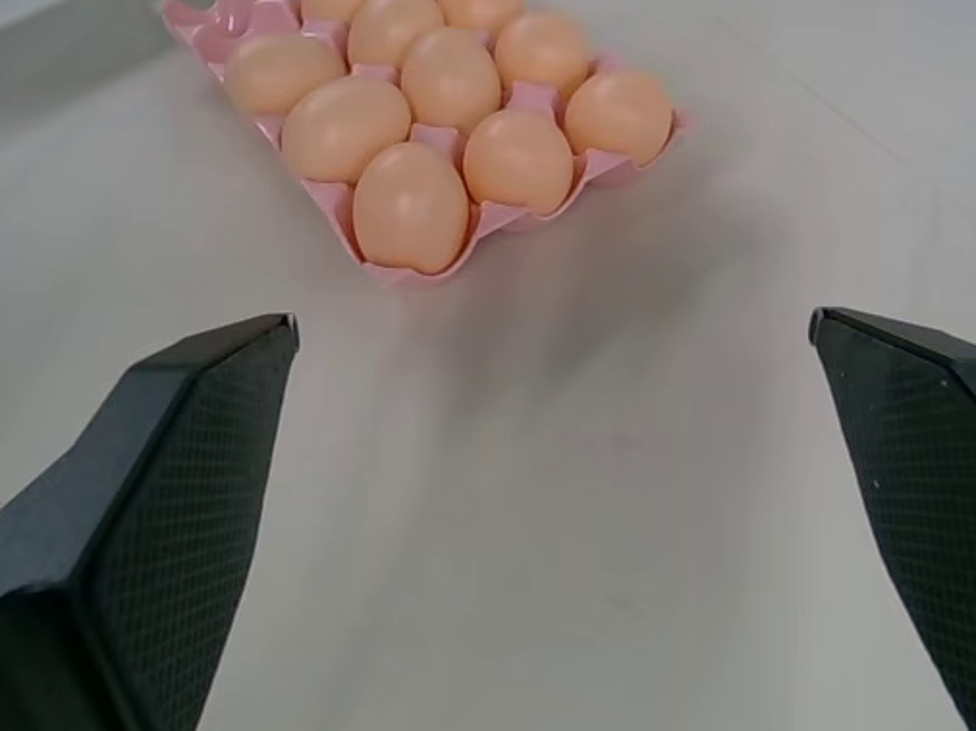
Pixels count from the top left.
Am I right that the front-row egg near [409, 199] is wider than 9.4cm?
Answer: no
